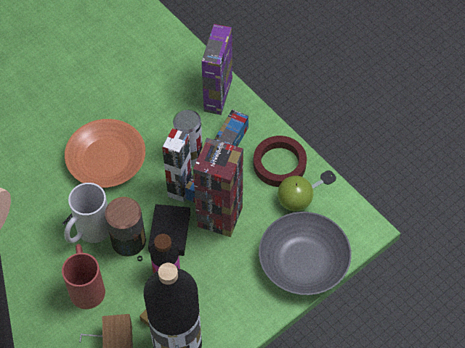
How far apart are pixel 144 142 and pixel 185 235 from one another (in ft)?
0.744

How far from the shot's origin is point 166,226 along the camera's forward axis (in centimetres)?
195.7

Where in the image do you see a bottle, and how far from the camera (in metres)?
(173,308), 1.632 metres

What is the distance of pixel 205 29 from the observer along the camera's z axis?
3380mm

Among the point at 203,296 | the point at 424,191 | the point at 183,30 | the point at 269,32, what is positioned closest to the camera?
the point at 203,296

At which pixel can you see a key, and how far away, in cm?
(325, 178), 203.4 cm

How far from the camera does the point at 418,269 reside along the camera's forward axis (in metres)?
2.939

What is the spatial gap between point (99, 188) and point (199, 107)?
1.080ft

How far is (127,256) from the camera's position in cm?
194.7

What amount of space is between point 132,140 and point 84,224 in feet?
0.796

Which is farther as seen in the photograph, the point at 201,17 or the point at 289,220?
the point at 201,17

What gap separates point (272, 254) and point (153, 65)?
511 millimetres

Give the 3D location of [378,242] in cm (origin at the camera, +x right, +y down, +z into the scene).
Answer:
(27.9, 13.1, 196.6)

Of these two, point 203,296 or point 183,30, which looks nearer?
point 203,296

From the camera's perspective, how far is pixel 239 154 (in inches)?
71.23

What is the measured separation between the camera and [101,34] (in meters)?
2.222

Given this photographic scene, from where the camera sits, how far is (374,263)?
294.8cm

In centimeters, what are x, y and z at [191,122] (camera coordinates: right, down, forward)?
(-7.8, -9.8, 194.7)

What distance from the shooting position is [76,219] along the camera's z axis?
1.886 meters
